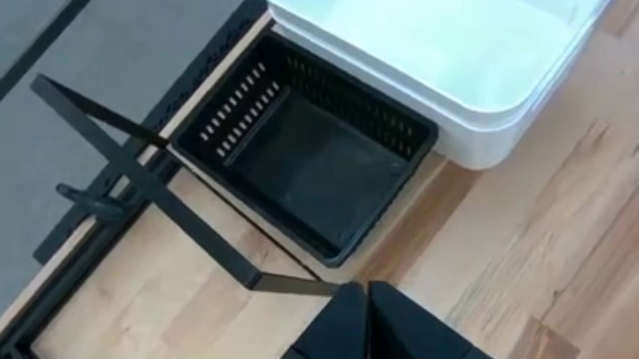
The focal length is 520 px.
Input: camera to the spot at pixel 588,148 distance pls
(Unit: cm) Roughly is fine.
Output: about 42 centimetres
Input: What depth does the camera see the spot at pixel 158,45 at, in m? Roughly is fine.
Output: about 1.67 metres
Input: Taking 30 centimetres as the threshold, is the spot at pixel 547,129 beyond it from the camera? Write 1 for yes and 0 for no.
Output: 1
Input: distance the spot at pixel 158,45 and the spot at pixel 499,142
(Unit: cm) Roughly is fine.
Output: about 152 centimetres
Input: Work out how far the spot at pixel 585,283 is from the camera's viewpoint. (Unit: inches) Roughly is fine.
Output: about 15 inches
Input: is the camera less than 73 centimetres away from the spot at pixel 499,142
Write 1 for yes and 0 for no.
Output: 1
